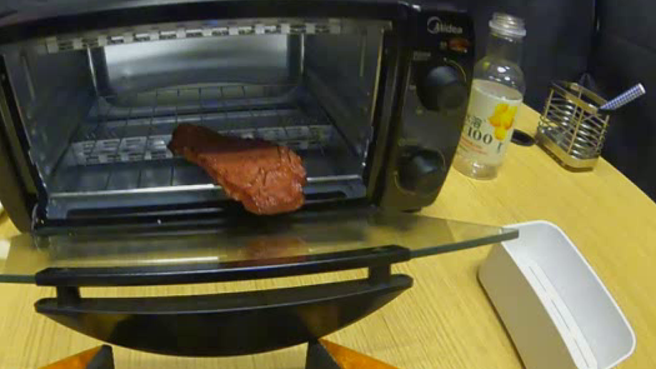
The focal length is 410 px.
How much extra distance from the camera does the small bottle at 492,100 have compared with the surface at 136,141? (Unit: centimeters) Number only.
4.6
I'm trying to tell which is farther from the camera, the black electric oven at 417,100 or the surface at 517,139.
surface at 517,139
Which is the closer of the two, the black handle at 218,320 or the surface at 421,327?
black handle at 218,320
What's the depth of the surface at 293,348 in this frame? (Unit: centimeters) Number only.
21.3
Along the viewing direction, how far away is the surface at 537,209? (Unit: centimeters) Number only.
36.7
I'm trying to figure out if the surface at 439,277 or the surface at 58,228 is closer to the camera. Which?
surface at 58,228
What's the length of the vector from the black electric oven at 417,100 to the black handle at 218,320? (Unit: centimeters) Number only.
19.6
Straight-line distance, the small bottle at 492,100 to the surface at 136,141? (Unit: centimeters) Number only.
32.1
